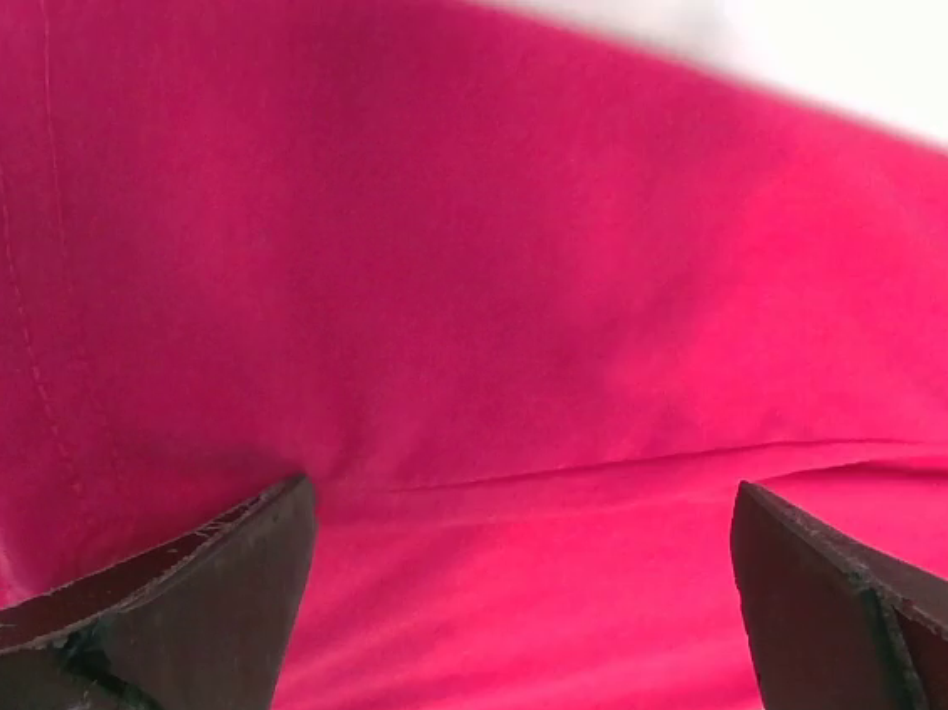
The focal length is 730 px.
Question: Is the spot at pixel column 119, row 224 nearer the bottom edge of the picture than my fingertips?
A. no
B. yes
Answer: A

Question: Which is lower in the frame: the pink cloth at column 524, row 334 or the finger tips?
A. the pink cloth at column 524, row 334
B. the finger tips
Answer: B

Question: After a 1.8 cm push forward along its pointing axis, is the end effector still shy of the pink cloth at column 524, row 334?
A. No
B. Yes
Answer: B

